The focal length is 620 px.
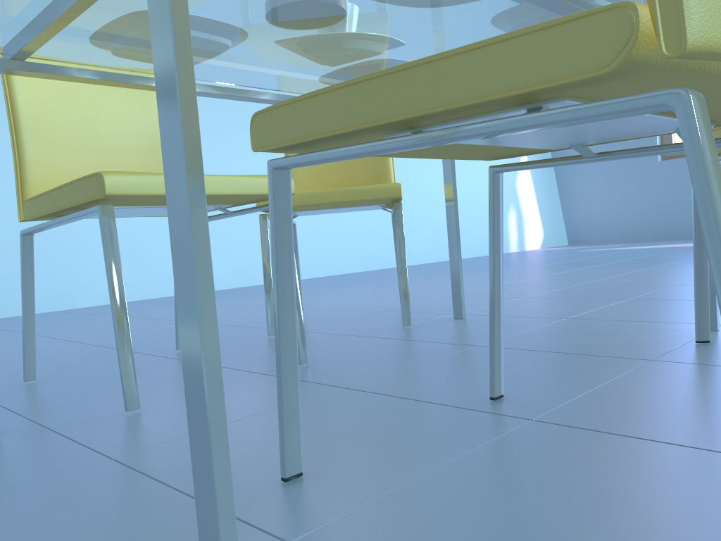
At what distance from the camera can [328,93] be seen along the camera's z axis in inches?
21.1

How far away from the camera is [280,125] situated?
587 millimetres

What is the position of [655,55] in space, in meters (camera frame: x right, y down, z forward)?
(0.17, -0.13, 0.37)

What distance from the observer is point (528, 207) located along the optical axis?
5.89 meters

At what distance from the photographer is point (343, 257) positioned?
436 centimetres

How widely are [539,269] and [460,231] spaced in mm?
1908

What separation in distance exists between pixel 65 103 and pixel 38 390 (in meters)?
0.59

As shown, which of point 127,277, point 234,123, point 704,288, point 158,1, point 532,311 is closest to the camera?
point 158,1

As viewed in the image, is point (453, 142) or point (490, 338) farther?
point (490, 338)

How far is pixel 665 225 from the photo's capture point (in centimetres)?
563

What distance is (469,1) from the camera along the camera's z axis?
92cm

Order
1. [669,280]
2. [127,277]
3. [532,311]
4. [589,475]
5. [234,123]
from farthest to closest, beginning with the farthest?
[234,123] → [127,277] → [669,280] → [532,311] → [589,475]

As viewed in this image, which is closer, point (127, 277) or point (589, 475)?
point (589, 475)

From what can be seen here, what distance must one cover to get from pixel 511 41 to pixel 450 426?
0.51 m

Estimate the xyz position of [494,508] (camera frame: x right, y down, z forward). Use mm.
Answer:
(118, 209, 549)

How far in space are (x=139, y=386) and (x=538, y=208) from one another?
5.34 m

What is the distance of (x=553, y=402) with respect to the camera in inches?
33.7

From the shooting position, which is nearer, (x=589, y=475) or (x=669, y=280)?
(x=589, y=475)

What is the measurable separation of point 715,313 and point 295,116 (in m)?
1.06

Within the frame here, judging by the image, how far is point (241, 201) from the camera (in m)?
1.26

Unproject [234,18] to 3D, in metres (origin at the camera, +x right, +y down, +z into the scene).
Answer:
(-0.18, -0.37, 0.91)

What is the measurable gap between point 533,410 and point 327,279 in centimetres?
314

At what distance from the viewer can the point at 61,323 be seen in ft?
8.12
